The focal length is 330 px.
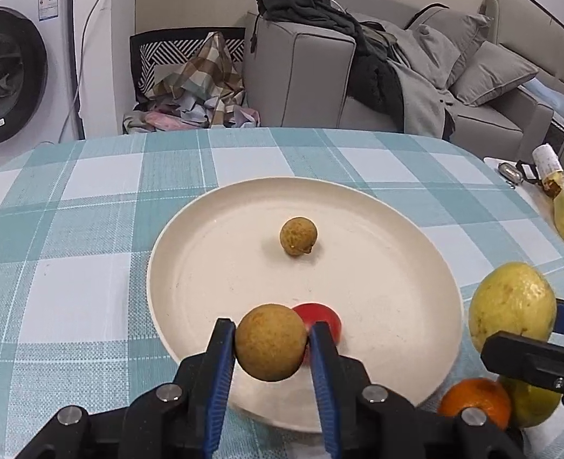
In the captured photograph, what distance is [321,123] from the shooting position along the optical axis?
3.130 feet

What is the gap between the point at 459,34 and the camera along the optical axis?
1.036 meters

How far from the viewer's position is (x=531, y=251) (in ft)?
0.962

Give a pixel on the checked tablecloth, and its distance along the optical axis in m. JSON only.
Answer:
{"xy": [66, 251], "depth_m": 0.208}

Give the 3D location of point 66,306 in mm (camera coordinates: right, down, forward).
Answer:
(-137, 48, 174)

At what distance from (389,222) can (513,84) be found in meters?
1.445

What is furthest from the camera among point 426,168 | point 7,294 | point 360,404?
point 426,168

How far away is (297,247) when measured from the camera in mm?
220

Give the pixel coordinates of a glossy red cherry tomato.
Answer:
(327, 315)

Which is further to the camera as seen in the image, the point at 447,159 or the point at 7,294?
the point at 447,159

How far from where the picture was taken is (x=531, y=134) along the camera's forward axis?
1179 millimetres

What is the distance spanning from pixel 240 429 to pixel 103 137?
0.348 m

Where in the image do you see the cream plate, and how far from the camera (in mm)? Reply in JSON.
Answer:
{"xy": [195, 278], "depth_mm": 202}

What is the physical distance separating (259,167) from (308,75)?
2.056 feet

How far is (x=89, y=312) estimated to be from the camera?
175 millimetres

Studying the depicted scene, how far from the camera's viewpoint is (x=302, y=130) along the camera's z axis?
0.413 metres

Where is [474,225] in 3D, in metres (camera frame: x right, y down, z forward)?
(0.204, -0.006, 0.309)

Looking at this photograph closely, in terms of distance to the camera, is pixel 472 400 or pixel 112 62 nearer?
pixel 472 400

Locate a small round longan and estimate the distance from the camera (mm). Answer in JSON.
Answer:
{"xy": [270, 342], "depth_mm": 105}

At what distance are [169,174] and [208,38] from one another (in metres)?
1.276

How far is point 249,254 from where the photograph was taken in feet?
0.740
